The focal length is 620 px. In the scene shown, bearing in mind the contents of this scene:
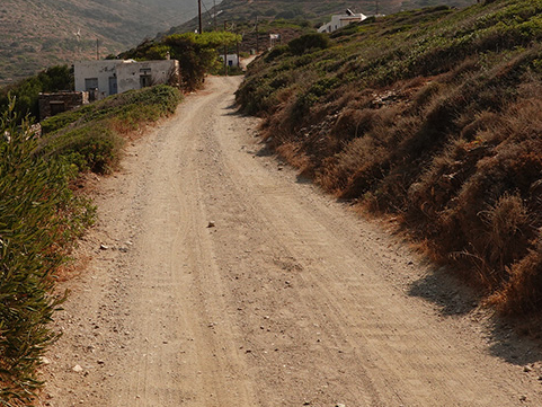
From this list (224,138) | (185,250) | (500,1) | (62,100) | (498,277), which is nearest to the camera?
(498,277)

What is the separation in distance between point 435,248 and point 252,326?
3436mm

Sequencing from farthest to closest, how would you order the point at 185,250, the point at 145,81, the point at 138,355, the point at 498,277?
the point at 145,81
the point at 185,250
the point at 498,277
the point at 138,355

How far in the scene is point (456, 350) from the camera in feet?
23.2

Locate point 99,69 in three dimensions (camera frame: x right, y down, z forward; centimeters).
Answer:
(-1477, -1150, 5060)

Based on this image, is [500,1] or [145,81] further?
[145,81]

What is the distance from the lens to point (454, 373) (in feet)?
21.6

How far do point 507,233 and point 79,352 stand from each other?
5477 mm

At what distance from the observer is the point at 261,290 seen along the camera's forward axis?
28.5 ft

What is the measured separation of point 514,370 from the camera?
6.60m

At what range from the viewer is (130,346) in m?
7.07

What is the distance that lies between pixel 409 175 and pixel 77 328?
7.19 meters

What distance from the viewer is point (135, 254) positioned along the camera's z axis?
1014 cm

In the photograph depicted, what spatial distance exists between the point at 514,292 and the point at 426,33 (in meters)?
20.7

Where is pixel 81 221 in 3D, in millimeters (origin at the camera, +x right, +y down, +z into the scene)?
(-3404, 325, 10746)

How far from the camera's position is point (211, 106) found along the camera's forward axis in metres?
33.8

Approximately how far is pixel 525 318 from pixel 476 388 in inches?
58.4

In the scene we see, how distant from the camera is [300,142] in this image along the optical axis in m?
18.5

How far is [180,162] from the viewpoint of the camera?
17.7m

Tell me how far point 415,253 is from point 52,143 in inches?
479

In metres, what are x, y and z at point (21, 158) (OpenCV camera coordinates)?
(-2.63, -0.46, 6.17)

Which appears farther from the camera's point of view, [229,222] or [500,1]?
[500,1]

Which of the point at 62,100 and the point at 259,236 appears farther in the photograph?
the point at 62,100
